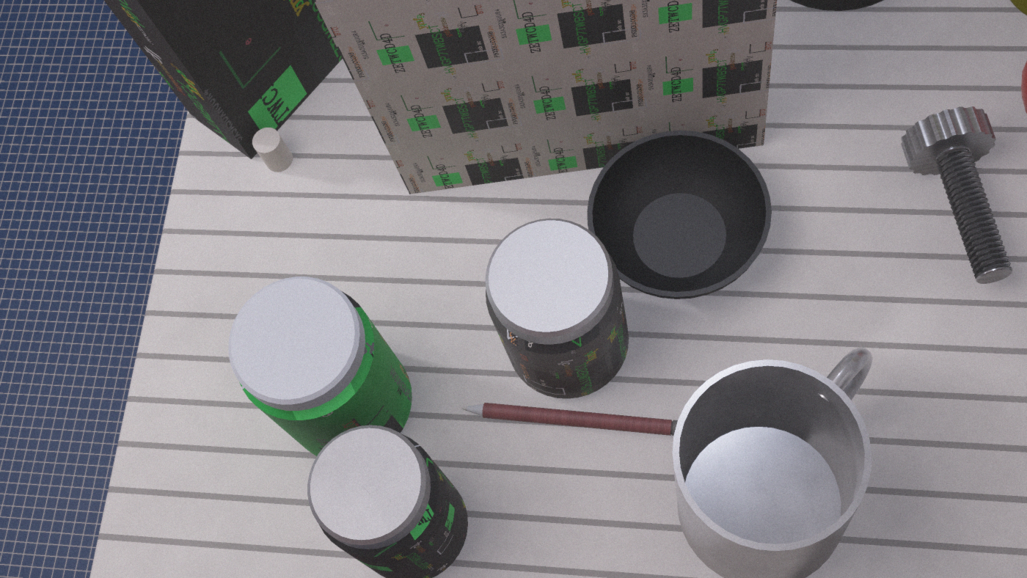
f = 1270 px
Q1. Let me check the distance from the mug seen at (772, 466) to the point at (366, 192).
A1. Approx. 292 millimetres.

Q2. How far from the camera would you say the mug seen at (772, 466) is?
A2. Approx. 678 millimetres.

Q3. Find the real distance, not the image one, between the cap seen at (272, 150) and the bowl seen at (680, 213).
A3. Approx. 247 millimetres.

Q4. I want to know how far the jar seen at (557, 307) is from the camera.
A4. Approx. 621 millimetres.

